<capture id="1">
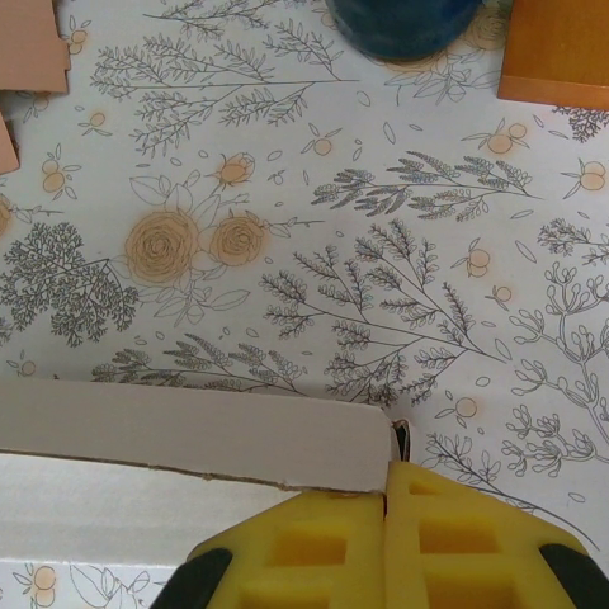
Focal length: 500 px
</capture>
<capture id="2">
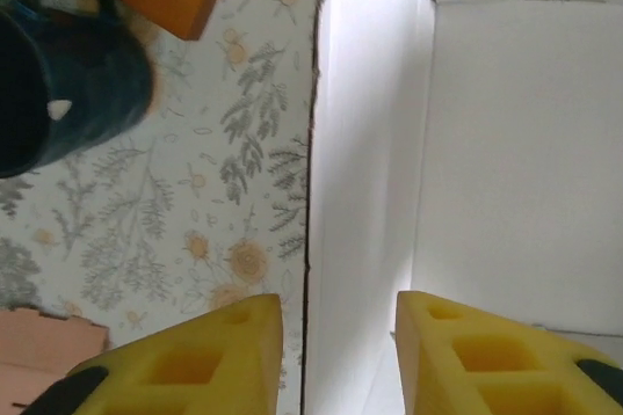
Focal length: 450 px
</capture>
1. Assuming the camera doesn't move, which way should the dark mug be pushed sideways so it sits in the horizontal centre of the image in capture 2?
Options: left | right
right
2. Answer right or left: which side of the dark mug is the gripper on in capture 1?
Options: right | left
left
